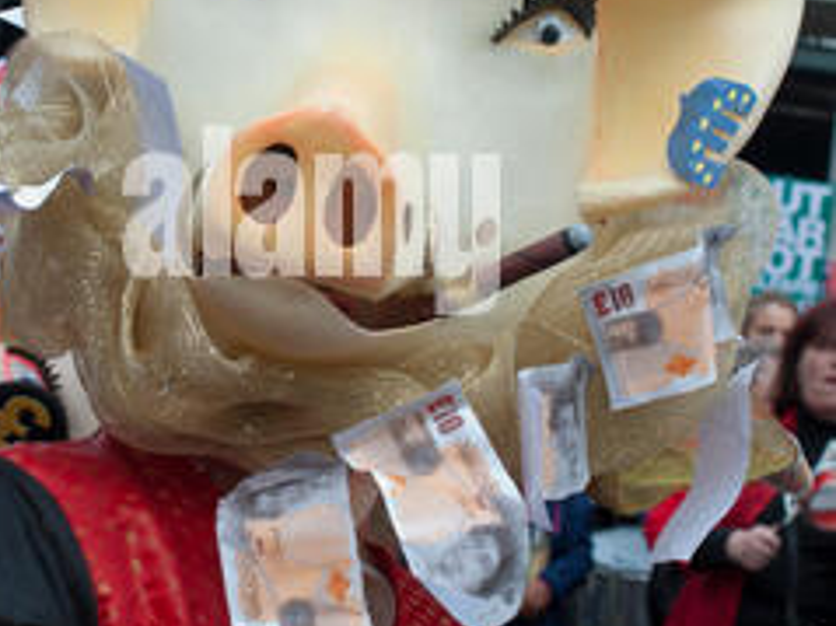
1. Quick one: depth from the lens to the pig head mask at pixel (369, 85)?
2.11 metres
